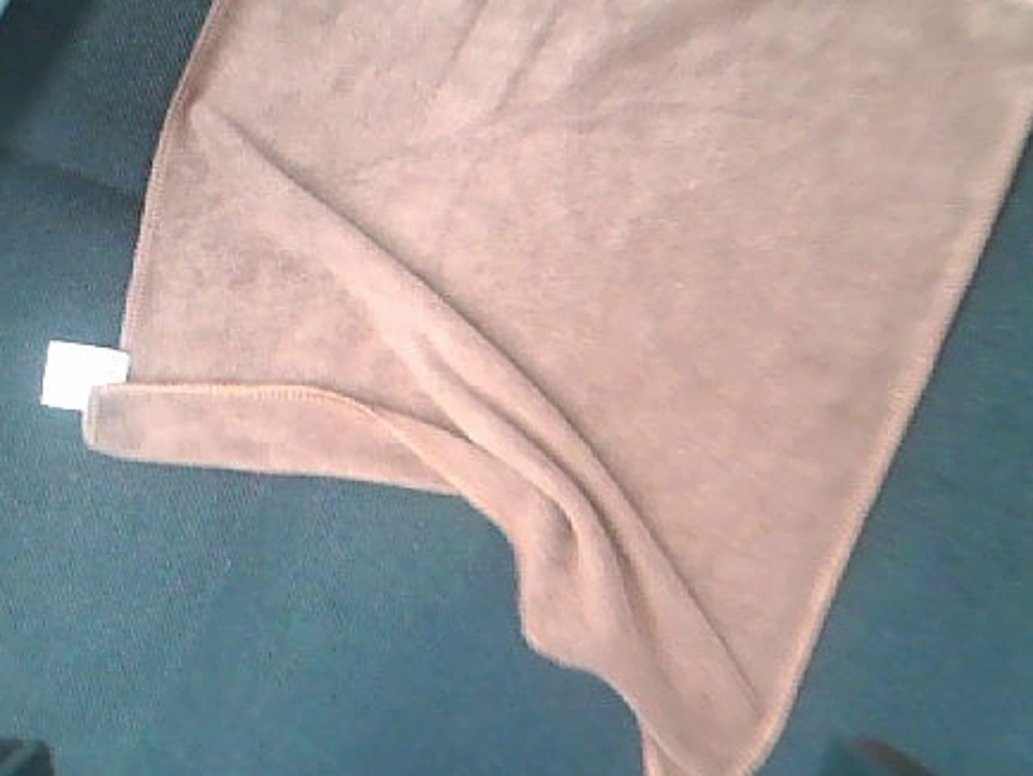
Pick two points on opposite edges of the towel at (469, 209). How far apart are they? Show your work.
True size ≈ 33.6 cm
Opposite edges: (184, 80), (912, 411)
Size in pixels = √((912 − 184)² + (411 − 80)²) = 800 px
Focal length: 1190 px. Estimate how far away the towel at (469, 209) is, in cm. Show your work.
Depth = focal length × true size / size in pixels = 1190 × 33.6 / 800 = 50.0 cm
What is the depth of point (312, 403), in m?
0.490
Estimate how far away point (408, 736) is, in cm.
45.8
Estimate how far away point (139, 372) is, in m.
0.511
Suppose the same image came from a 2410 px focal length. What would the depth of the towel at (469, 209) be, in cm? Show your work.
Depth = focal length × true size / size in pixels = 2410 × 33.6 / 800 = 101.2 cm
